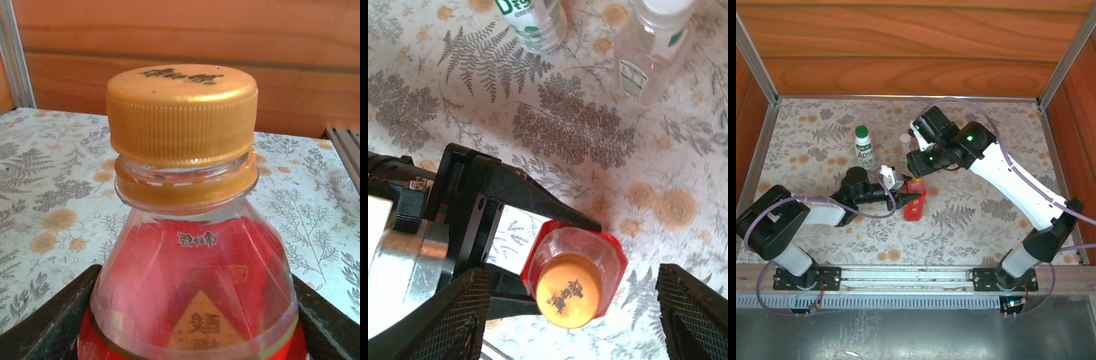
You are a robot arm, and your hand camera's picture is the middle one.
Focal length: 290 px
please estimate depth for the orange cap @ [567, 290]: 12.7 centimetres
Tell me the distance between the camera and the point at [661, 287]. 8.9 centimetres
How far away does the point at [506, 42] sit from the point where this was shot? 38.1 centimetres
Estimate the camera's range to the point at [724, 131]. 31.6 centimetres
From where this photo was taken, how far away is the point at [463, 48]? 39.4 centimetres
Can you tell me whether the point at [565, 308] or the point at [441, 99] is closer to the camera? the point at [565, 308]
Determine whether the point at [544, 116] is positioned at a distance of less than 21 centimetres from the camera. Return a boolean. false
